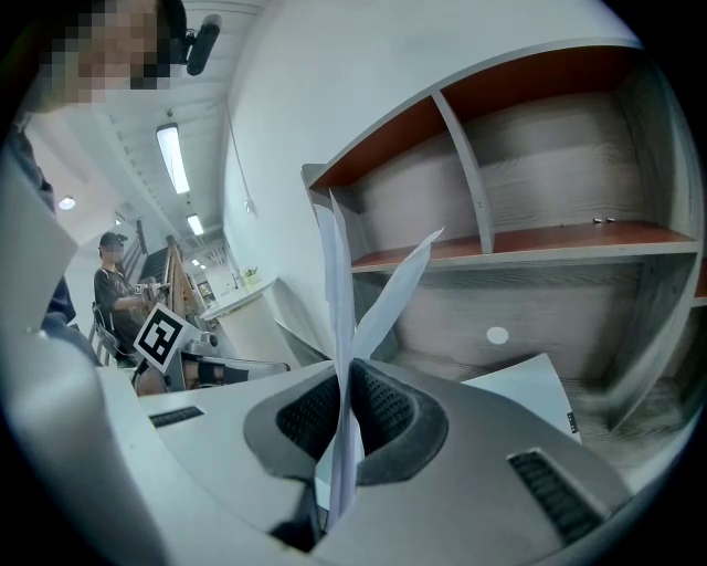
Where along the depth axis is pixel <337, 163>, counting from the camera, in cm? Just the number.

27.1

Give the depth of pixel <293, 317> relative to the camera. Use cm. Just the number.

144.3

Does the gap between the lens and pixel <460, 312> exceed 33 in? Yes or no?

no

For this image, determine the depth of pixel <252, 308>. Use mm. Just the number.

785

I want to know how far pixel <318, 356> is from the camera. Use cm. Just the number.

136.2

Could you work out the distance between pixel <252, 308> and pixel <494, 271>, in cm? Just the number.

96.6

